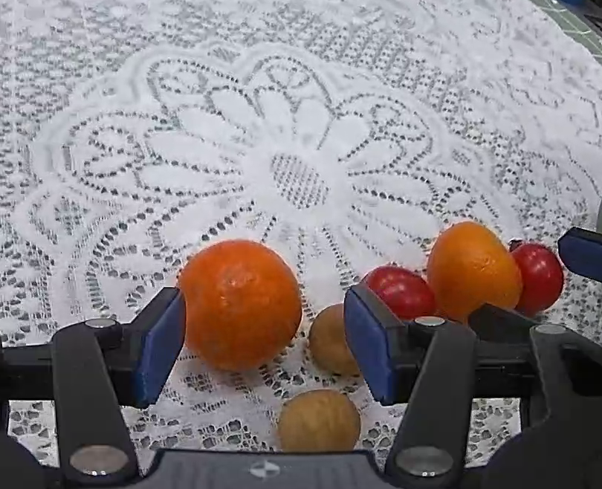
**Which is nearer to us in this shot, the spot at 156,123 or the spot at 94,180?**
spot at 94,180

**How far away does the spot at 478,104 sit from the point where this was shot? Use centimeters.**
37.8

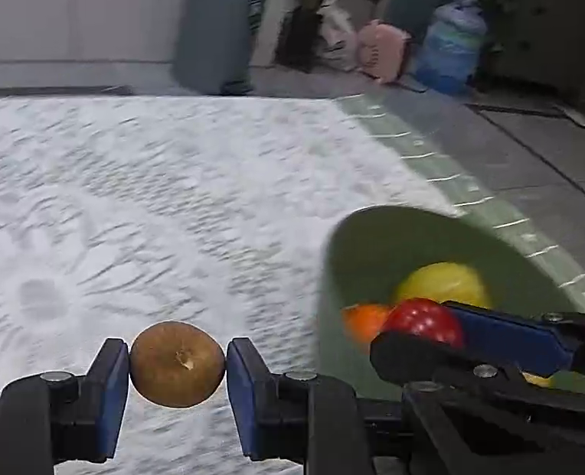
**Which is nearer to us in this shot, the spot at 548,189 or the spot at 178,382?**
spot at 178,382

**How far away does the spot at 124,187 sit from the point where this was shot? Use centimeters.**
45.8

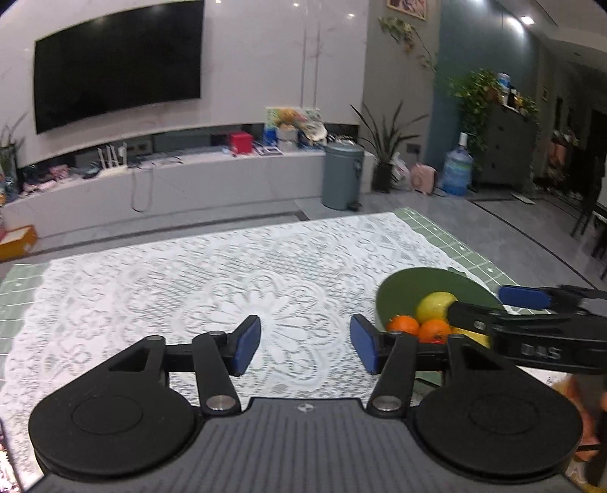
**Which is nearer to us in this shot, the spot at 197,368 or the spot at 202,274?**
spot at 197,368

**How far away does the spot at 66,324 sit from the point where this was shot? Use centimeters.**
33.4

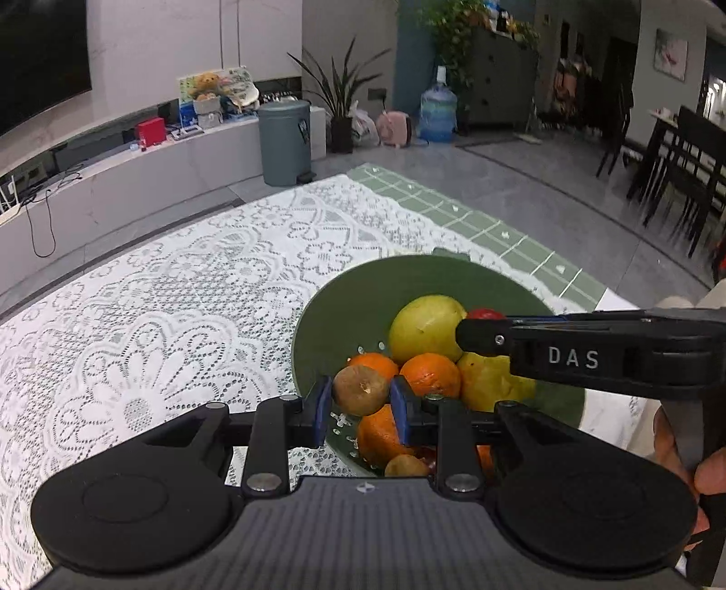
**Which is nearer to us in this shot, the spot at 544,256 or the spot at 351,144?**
spot at 544,256

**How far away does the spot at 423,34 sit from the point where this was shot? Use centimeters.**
191.8

